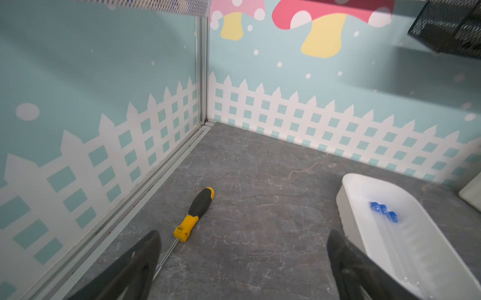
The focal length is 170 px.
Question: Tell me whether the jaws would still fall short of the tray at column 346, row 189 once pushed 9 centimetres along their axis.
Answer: yes

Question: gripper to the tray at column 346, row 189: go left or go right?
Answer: right

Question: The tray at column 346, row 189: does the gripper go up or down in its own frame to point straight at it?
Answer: down

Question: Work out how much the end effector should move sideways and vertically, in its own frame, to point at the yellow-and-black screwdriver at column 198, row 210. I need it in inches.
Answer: 3.3 inches left, then 6.2 inches down

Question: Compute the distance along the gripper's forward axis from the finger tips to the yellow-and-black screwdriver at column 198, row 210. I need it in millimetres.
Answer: roughly 171 millimetres

